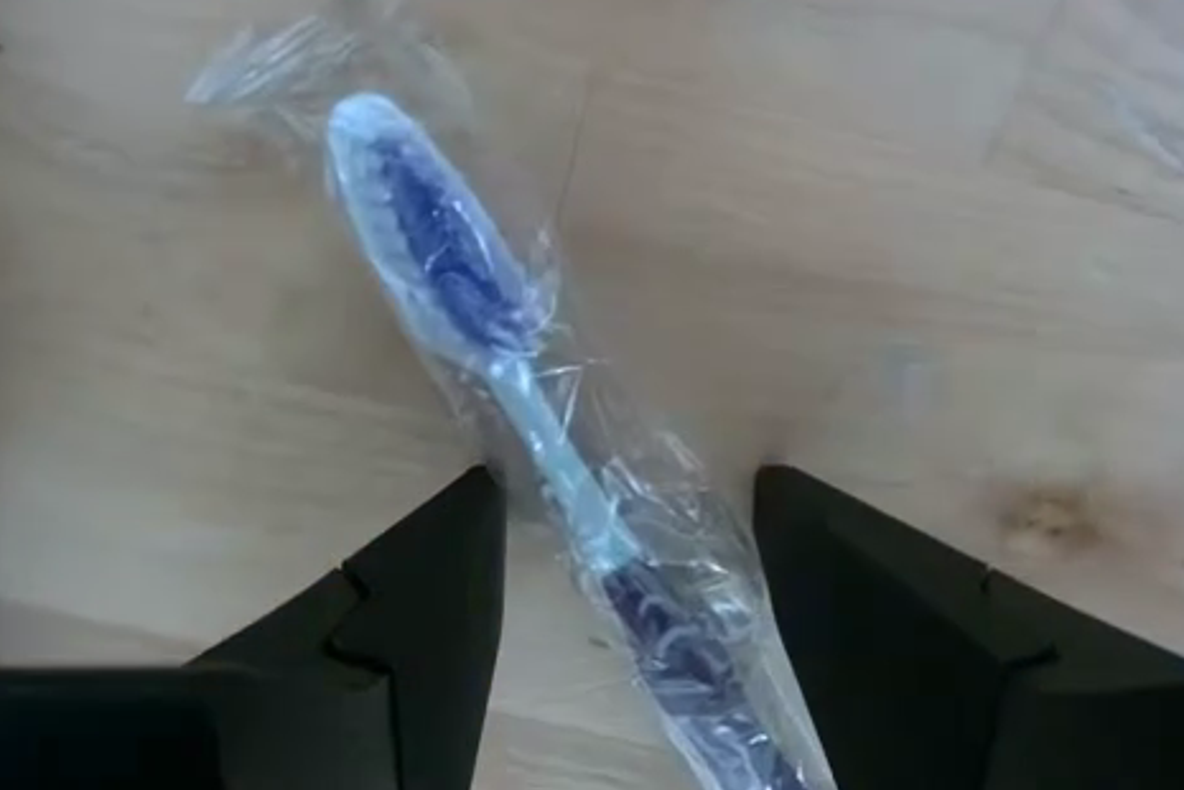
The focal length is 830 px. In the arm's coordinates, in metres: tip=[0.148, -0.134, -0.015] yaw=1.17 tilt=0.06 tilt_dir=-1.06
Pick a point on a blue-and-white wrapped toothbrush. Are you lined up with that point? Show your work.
Blue-and-white wrapped toothbrush: at (497, 352)
Where the gripper would land: (630, 490)
Gap right in the picture ≈ -0.016 m
Gap up in the picture ≈ 0.020 m
Picture right, in the arm's axes = (cos(yaw), sin(yaw)) = (cos(1.17), sin(1.17)) = (0.390, 0.921)
Picture up, in the arm's axes = (-sin(yaw), cos(yaw)) = (-0.921, 0.390)
Move = gap right × picture right + gap up × picture up = -0.016 × (0.390, 0.921) + 0.020 × (-0.921, 0.390) = (-0.025, -0.007) m
New position = tip + move = (0.148, -0.134) + (-0.025, -0.007) = (0.123, -0.141) m
Distance to move = √((-0.025)² + (-0.007)²) = 0.026 m
Lined up (within 0.02 m)? 0.026 ≥ 0.02, so no
